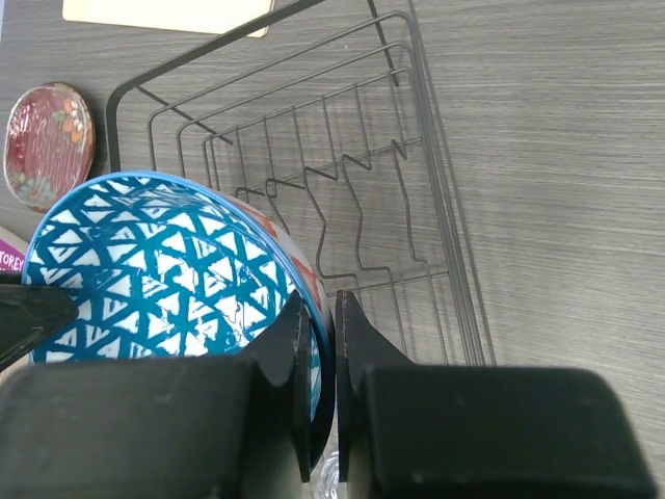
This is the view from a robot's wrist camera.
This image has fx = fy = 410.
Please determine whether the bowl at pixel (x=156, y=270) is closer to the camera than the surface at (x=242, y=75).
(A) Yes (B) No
A

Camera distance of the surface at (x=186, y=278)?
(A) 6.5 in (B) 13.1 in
A

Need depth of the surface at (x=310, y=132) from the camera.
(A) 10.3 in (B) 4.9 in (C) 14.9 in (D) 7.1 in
C

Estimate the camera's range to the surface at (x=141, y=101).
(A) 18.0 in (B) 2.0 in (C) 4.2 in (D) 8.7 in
A

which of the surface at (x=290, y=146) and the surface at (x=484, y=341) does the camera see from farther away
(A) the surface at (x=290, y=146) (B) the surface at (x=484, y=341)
A

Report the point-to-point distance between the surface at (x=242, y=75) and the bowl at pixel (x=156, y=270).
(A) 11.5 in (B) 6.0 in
A

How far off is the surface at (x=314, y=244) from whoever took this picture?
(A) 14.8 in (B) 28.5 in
A

